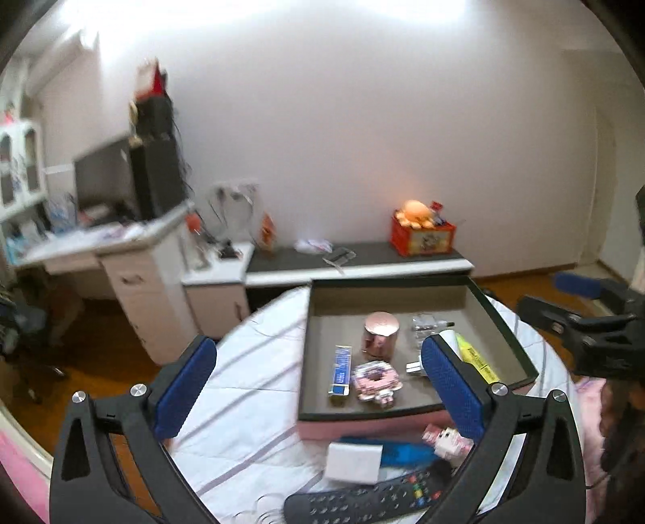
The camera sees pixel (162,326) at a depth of 0.960 m.
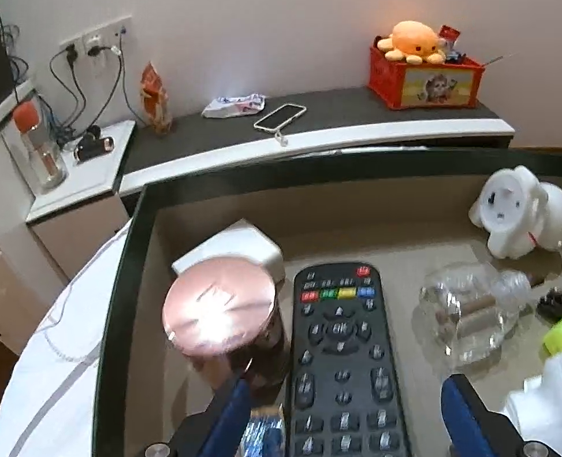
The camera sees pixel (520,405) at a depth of 0.098 m.
